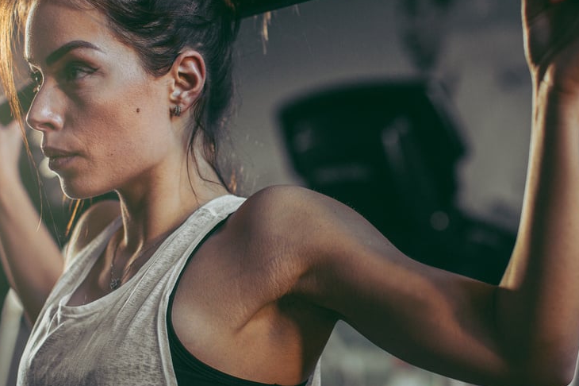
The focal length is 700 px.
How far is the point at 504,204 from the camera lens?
299cm

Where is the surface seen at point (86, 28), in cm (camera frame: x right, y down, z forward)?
(-18, -15, 65)

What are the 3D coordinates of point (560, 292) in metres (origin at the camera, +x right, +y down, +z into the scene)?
(0.18, 0.06, 0.45)

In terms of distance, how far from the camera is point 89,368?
62 cm

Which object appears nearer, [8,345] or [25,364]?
[25,364]

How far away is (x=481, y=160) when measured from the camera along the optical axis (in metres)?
3.14

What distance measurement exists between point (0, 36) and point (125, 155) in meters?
0.26

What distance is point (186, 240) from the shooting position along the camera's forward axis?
67cm

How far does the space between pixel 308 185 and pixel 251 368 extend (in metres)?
0.83

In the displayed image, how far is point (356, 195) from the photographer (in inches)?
55.0

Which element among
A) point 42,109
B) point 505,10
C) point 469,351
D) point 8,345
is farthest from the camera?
point 505,10

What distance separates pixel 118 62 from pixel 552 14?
383mm

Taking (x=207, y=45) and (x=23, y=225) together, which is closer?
(x=207, y=45)

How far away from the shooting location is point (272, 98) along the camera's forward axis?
917mm

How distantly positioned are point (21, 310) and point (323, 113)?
668 mm

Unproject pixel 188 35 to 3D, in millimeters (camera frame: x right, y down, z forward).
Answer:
(-98, -153, 686)

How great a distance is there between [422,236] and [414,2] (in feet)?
3.73

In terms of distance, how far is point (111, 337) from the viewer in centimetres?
63

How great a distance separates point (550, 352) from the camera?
0.46 meters

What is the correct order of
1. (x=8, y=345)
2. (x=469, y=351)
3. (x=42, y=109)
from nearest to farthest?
(x=469, y=351) < (x=42, y=109) < (x=8, y=345)

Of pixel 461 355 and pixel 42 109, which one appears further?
pixel 42 109

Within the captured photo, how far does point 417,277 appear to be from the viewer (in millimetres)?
524

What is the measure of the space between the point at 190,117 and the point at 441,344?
0.35 meters
